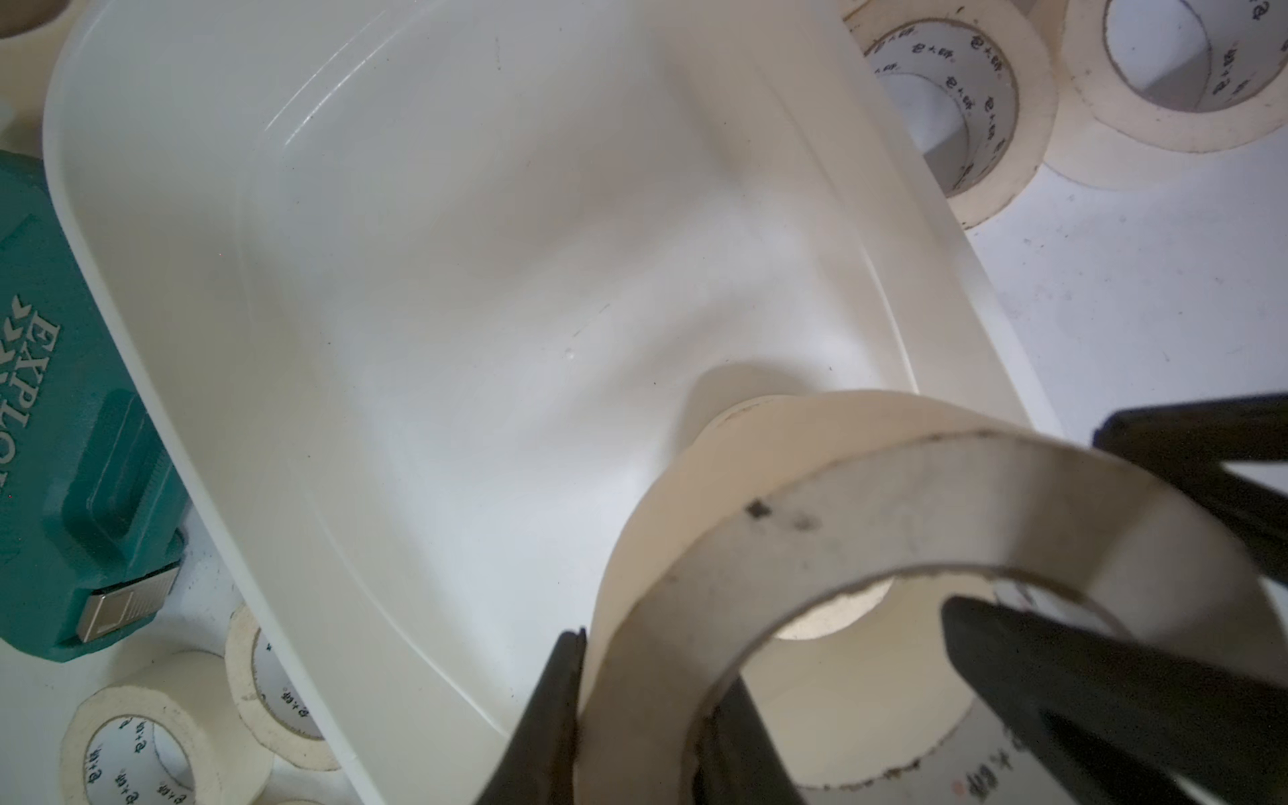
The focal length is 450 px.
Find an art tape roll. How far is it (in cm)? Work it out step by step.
Position in the image: (270, 706)
Endpoints: (228, 634), (307, 769)
Span in the image = √((307 - 228)² + (769 - 634)²) = 156 px
Real span ≈ 8.9 cm
Depth = focal length × real span / span in the image = 450 × 8.9 / 156 = 25.7 cm
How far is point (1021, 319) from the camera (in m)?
0.24
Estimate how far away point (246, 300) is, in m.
0.27
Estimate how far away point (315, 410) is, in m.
0.28
